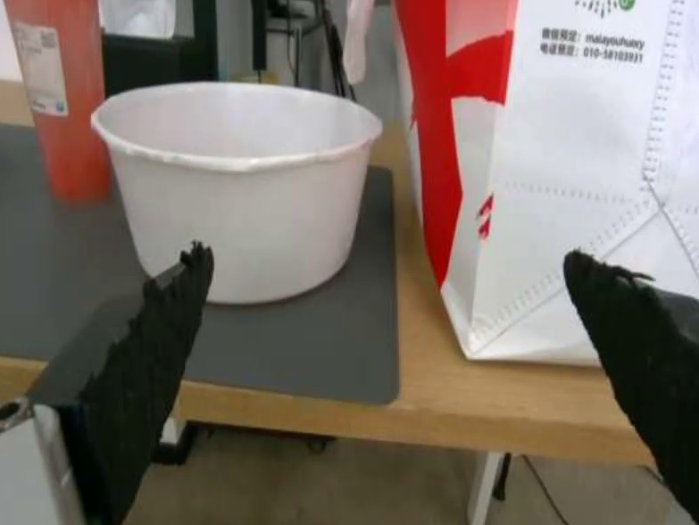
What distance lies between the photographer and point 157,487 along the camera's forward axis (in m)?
1.148

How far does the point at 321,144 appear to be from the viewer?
1.514 ft

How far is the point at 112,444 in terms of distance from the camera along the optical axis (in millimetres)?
79

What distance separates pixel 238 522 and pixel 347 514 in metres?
0.277

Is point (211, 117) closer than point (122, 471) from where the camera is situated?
No

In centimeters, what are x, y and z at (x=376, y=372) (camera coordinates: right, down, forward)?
(1.9, 5.6, 29.6)

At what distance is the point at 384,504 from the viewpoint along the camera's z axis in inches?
46.08

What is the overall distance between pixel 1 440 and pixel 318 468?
4.073ft

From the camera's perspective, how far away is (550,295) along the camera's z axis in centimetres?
28.2

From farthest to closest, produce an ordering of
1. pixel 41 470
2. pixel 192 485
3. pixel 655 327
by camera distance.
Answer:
pixel 192 485, pixel 655 327, pixel 41 470

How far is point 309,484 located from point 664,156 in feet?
3.634

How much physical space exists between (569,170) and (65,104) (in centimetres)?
43.8

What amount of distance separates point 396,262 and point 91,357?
0.354 meters

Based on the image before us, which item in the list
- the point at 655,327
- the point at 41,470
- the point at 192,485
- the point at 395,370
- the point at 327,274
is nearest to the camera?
the point at 41,470

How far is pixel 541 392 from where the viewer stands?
0.291 meters

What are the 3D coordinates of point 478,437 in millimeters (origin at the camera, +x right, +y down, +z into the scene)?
(84, 85, 278)

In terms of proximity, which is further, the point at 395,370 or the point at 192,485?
the point at 192,485

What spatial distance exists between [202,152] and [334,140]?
13.7 cm

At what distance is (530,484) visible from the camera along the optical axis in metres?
1.274

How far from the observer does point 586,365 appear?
0.974 feet

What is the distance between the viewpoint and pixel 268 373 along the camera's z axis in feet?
0.937

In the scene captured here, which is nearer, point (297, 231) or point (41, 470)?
point (41, 470)

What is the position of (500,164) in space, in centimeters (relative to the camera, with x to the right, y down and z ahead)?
(9.3, -4.5, 26.6)
